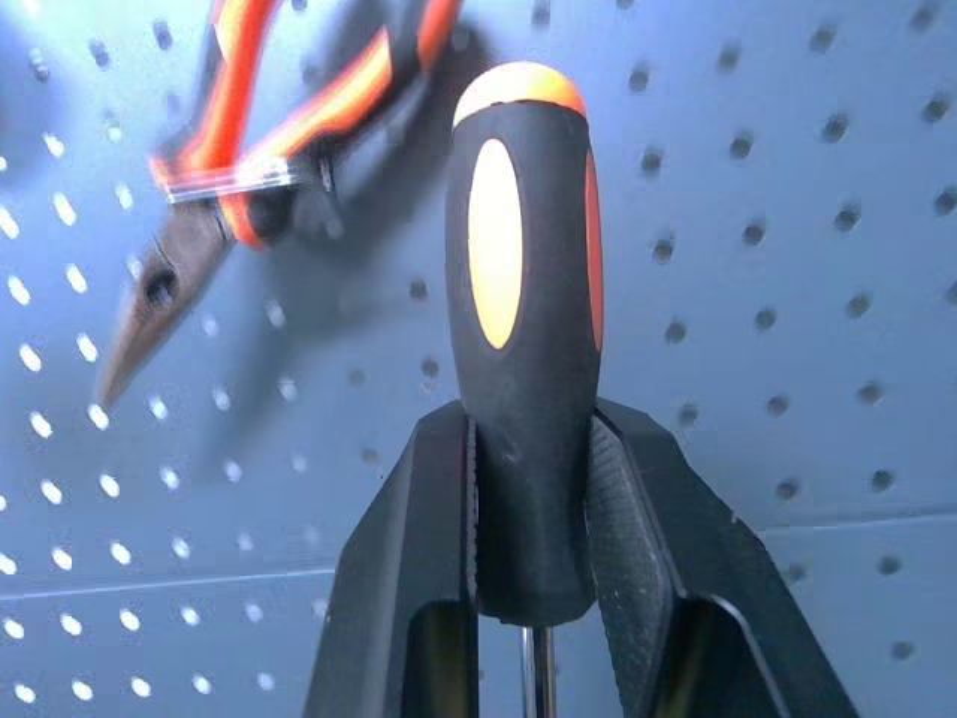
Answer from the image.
Operator: Longest visible extent of the handle at (524, 228)? A rough figure will do. Answer in a sentence.
Robot: I'd put the handle at (524, 228) at 0.08m.
Operator: how wide would u say the handle at (524, 228) is
A rough figure will do. Tell me briefly.
Robot: 0.02m wide.
Operator: Looking at this photo, what's the depth of the handle at (524, 228)? A rough figure will do. Answer in a sentence.
Robot: It's roughly 0.08m from the lens.
